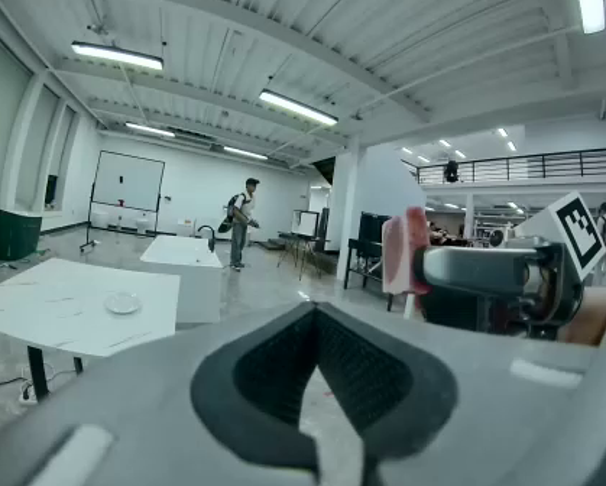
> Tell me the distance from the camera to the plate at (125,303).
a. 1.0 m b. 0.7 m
b
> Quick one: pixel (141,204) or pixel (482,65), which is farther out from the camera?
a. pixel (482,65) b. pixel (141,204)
b
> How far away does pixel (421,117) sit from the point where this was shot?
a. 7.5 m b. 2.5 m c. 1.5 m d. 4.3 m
b
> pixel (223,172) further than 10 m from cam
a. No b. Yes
a
